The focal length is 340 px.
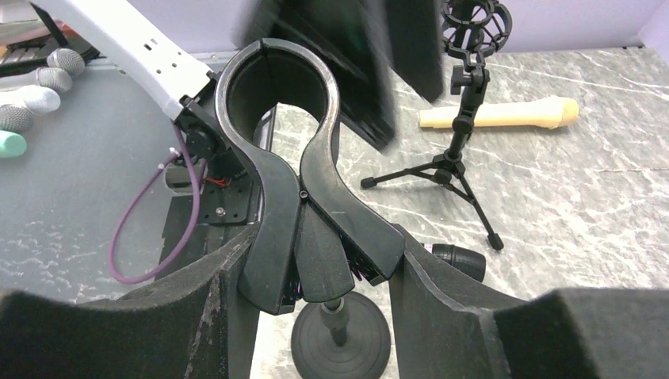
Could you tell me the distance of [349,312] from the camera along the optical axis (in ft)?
1.31

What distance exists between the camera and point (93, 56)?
703 mm

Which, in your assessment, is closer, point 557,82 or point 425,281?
point 425,281

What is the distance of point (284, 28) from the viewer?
0.15 meters

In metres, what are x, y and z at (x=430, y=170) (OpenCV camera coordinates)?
(0.142, -0.027, 0.503)

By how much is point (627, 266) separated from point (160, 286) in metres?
0.52

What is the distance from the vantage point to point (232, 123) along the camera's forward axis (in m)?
0.12

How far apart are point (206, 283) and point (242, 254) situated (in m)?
0.03

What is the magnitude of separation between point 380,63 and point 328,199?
72 mm

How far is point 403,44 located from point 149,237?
1.355 feet

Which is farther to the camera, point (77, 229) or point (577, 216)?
point (77, 229)

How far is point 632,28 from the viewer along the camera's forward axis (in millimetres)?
653

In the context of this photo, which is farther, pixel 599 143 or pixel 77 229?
pixel 599 143

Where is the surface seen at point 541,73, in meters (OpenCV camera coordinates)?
(0.375, -0.210, 0.609)

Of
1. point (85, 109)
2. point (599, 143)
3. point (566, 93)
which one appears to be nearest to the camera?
point (599, 143)

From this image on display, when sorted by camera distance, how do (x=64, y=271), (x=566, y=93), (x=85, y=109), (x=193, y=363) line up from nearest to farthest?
1. (x=193, y=363)
2. (x=64, y=271)
3. (x=566, y=93)
4. (x=85, y=109)

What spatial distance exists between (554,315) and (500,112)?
0.56 metres

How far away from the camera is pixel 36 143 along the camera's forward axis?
57.9 centimetres

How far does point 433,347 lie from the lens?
0.226 feet

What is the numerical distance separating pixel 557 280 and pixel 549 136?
9.32 inches

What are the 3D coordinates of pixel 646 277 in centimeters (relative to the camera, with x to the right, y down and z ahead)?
(37.4, 10.6, 40.1)

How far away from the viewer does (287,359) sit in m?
0.38

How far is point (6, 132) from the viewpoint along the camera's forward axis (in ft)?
1.78
